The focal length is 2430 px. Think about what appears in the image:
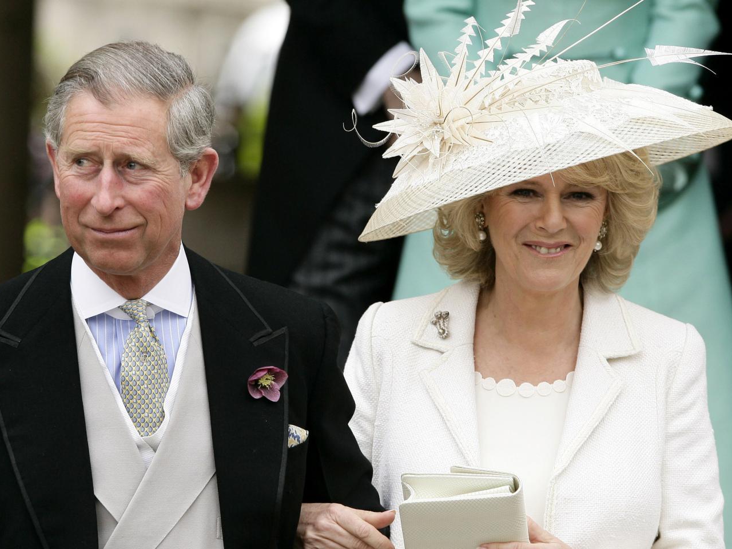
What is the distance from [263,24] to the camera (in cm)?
1907

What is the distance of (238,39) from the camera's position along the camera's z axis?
66.6ft

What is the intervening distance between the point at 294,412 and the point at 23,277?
0.60m

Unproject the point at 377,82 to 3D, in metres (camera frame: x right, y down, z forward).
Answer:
(0.04, -0.59, 7.47)

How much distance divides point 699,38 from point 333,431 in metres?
2.58

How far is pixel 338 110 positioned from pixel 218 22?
2176 centimetres

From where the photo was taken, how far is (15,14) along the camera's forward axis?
12.5m

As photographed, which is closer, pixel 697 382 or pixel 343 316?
pixel 697 382

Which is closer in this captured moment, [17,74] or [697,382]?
[697,382]

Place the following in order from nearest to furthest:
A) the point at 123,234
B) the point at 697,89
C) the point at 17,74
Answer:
the point at 123,234
the point at 697,89
the point at 17,74

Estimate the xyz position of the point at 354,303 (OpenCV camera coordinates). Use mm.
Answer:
(-37, 92, 7742)

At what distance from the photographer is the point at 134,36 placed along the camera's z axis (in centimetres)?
2799

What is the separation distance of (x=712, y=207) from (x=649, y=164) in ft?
5.51

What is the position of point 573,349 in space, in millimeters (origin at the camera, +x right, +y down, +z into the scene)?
(502, 182, 5889)

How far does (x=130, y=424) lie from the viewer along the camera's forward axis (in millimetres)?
4437

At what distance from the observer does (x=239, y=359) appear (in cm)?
472

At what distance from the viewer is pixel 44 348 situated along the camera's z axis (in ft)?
14.7

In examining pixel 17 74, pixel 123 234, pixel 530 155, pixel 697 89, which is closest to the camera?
pixel 123 234

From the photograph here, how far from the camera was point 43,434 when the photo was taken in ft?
14.2

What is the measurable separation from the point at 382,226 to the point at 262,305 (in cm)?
91

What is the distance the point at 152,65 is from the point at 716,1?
328 cm

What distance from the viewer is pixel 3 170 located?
12377mm

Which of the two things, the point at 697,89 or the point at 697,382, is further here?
the point at 697,89
